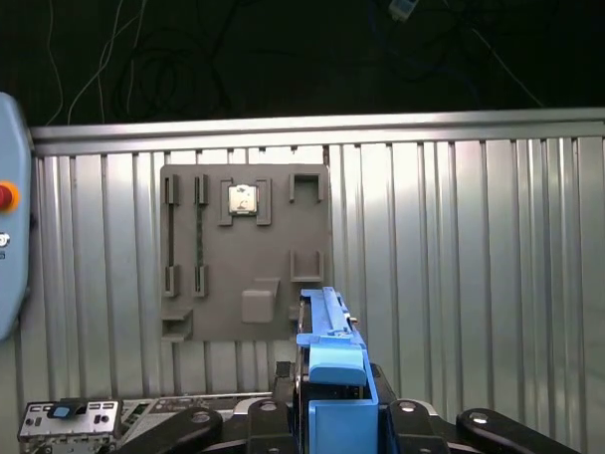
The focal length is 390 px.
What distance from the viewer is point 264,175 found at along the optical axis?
482 millimetres

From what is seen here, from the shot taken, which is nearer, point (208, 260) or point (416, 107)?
point (208, 260)

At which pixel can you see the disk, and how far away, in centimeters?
(330,366), 12.0 centimeters

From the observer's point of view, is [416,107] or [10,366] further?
[416,107]

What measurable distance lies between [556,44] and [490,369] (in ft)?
4.30

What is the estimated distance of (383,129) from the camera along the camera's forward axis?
49.5 cm

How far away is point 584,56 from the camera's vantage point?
1.32m

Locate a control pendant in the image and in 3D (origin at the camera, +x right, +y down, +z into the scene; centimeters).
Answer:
(1, 243), at (-35.0, 1.9, 45.4)

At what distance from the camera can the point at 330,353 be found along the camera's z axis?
12.7cm

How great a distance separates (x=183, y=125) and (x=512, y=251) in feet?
1.46

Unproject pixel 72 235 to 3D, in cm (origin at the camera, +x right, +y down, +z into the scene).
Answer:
(-28.9, 1.1, 49.2)

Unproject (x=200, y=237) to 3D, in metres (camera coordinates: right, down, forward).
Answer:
(-0.124, 0.013, 0.479)

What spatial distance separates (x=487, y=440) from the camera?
97mm

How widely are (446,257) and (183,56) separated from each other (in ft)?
3.85

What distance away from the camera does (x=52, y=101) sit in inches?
52.01

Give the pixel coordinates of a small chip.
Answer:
(242,198)

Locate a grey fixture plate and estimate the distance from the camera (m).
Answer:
(244, 253), 0.483 m

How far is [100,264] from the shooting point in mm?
493

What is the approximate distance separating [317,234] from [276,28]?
42.02 inches

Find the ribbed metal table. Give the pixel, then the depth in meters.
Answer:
(484, 263), 0.497 meters

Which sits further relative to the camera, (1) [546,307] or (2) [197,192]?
(1) [546,307]

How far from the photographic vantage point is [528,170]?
497 millimetres
